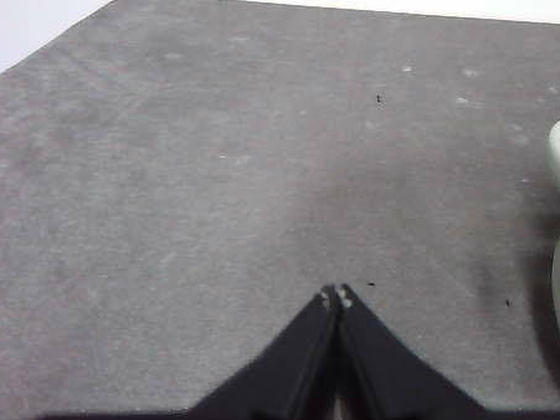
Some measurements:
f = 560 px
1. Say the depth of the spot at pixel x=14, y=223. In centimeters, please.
Around 35.3 centimeters
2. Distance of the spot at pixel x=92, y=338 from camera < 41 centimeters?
Yes
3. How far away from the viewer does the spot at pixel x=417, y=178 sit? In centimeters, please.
Around 39.2 centimeters
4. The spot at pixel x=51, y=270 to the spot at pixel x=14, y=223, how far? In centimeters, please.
Around 5.4 centimeters
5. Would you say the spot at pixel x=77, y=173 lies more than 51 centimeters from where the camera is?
No
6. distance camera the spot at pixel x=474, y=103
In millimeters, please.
Around 496 millimeters
